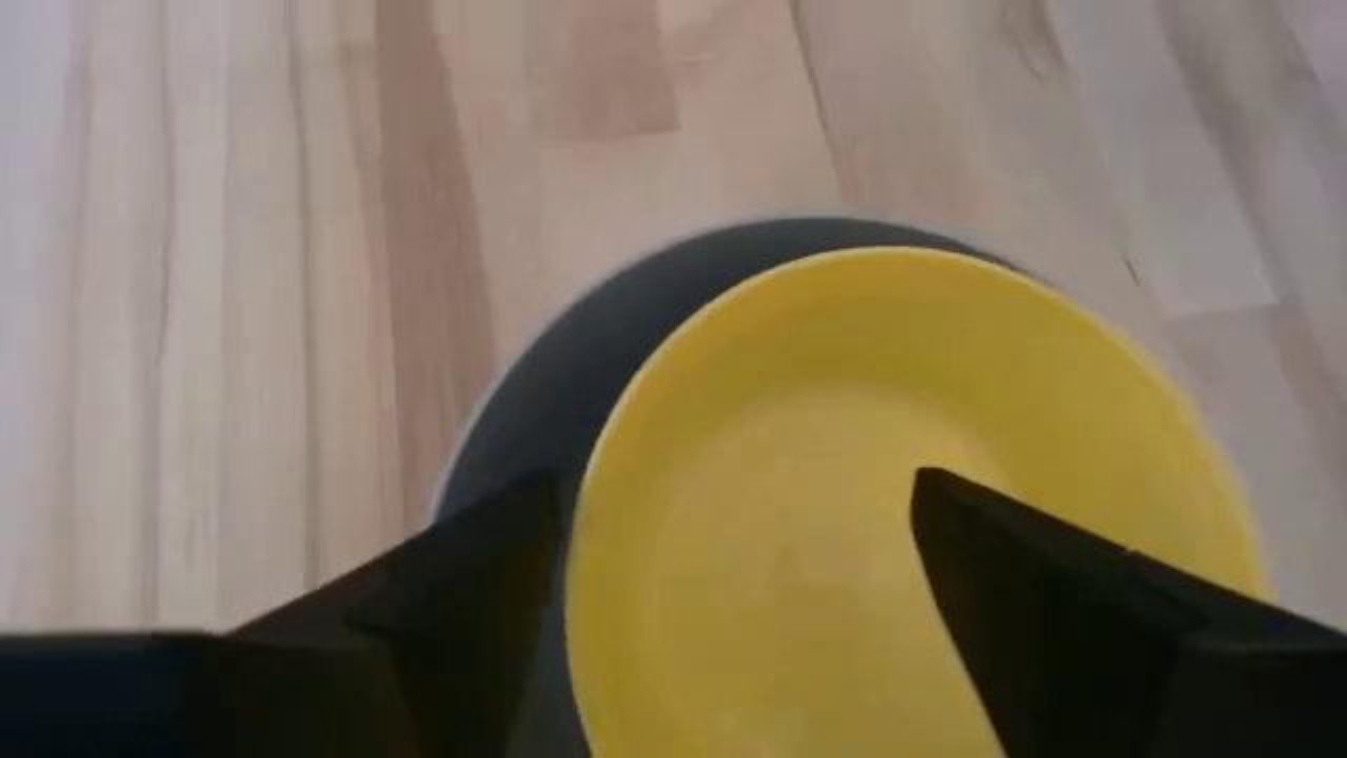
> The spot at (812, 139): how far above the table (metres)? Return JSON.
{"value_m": 0.000}
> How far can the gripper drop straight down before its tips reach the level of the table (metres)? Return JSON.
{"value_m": 0.083}
